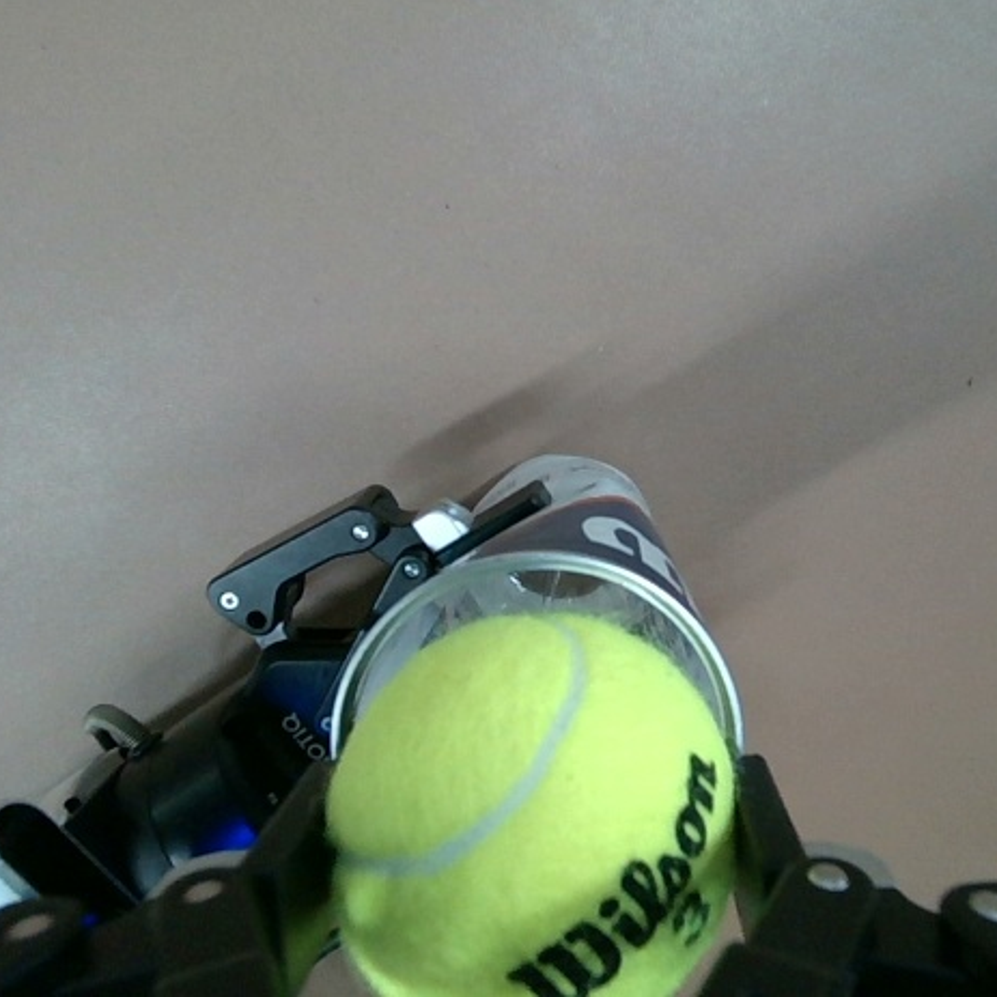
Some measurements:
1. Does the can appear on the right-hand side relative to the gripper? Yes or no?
yes
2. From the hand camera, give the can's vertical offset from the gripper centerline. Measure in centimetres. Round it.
A correction of 4 centimeters up.
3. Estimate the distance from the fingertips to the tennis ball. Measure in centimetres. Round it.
5 centimeters from the fingertips.
